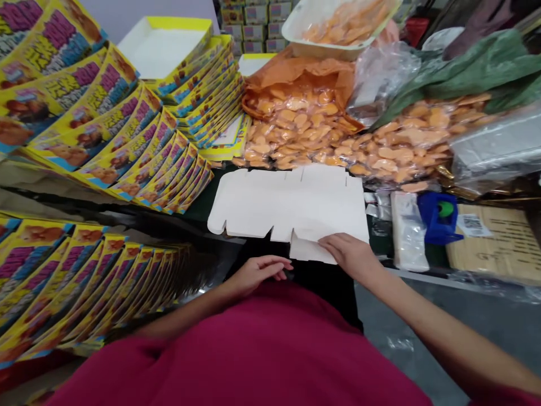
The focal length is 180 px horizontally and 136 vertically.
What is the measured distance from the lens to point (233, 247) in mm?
1198

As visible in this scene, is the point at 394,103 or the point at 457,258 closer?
the point at 457,258

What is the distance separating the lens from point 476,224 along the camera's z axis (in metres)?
0.520

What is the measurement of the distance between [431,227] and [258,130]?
67.2 cm

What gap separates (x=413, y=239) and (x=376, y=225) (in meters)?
0.089

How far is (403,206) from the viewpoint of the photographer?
1.790 ft

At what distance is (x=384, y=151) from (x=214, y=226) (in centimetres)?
63.4

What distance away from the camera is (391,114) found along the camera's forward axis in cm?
59.5

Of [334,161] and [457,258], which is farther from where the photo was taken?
[334,161]

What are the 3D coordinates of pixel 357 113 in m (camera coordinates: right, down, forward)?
(0.309, -0.430, 0.665)

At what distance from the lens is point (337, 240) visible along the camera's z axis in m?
0.321

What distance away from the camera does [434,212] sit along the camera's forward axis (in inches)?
19.96

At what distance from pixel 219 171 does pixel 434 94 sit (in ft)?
2.445

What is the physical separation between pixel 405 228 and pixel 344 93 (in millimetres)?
561

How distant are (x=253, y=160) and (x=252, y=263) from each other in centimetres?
46.5

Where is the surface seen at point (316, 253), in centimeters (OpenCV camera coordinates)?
(11.2, 16.7, 45.5)

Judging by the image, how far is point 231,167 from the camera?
65.7cm

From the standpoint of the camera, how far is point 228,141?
2.199ft

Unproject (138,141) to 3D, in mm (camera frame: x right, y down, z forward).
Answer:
(-219, -134, 279)

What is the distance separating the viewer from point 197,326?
0.239 metres
